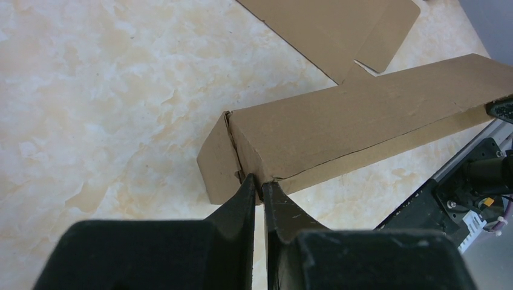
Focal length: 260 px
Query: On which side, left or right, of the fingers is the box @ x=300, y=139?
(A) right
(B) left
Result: (A) right
